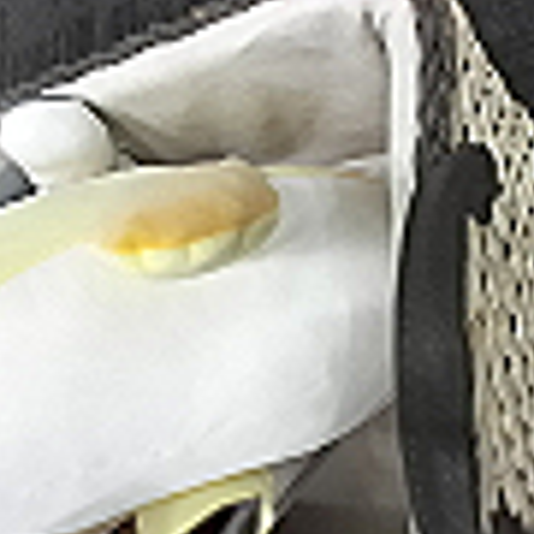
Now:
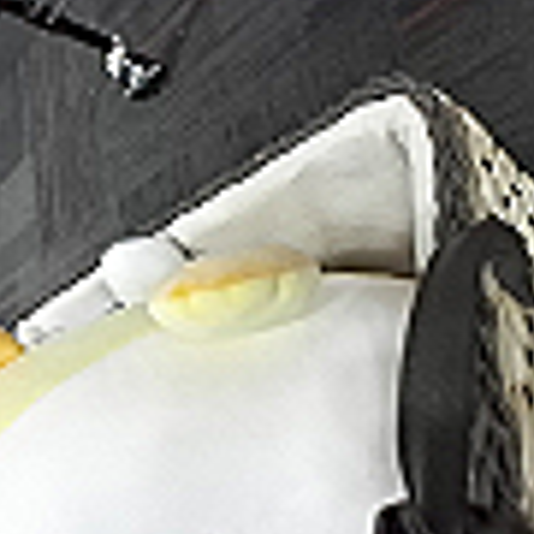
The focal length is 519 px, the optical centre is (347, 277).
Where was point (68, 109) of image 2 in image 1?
out of view
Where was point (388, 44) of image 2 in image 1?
out of view
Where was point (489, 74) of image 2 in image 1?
out of view
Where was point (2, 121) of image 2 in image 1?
out of view
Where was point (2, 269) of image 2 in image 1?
out of view
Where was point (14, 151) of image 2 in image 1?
out of view
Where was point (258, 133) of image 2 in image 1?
out of view
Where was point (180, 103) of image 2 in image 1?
out of view
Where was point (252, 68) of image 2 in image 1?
out of view
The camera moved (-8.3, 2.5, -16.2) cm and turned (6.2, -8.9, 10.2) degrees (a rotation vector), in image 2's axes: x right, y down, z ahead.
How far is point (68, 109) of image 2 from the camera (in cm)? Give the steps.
Same point in image 1: out of view, so can't triangulate
Depth: about 116.9 cm
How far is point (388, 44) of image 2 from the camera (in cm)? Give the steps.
Same point in image 1: out of view, so can't triangulate
Depth: about 62.8 cm
